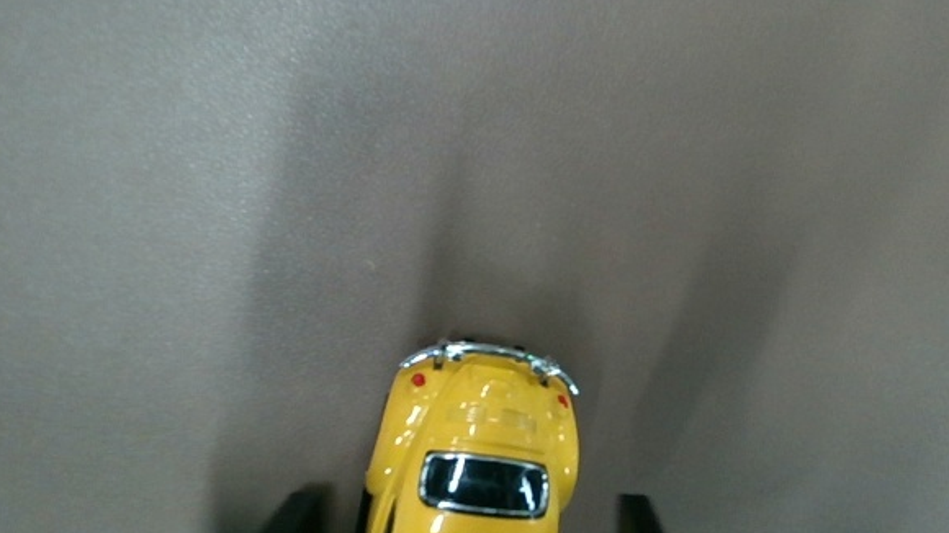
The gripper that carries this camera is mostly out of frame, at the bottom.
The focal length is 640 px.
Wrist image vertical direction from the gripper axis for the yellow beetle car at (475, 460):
up
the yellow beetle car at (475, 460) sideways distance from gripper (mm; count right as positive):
4
